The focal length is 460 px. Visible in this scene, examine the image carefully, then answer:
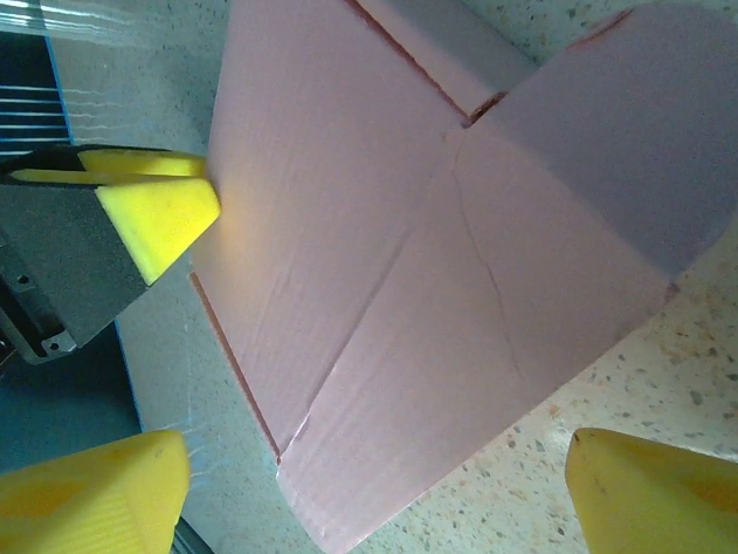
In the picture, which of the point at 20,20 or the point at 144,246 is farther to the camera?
the point at 20,20

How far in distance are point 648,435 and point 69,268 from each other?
0.174m

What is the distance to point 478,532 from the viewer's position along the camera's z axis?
159mm

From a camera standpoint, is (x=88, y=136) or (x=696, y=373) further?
(x=88, y=136)

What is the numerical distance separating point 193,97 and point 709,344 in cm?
28.3

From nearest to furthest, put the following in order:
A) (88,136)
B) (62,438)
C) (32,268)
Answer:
(32,268) < (88,136) < (62,438)

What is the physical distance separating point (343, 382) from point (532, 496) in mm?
68

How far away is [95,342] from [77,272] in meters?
0.613

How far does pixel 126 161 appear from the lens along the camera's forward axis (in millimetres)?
193

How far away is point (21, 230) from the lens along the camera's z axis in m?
0.141

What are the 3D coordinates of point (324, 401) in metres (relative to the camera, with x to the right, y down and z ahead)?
(-0.014, 0.038, 0.141)

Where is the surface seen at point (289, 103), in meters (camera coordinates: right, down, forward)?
(-0.022, -0.047, 0.125)

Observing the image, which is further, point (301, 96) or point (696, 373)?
point (301, 96)

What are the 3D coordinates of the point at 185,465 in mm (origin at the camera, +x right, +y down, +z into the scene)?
(-37, 38, 92)

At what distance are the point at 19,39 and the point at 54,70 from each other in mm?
69

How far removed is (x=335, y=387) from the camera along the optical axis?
0.135 m

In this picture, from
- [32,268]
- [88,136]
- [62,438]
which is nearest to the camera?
[32,268]

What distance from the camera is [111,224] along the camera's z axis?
0.145 m

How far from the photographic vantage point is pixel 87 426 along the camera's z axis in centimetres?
65.1

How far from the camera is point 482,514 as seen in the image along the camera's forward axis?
15.6cm

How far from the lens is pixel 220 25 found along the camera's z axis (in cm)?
23.3

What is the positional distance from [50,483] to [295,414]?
3.63 inches

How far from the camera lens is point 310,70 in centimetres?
11.6
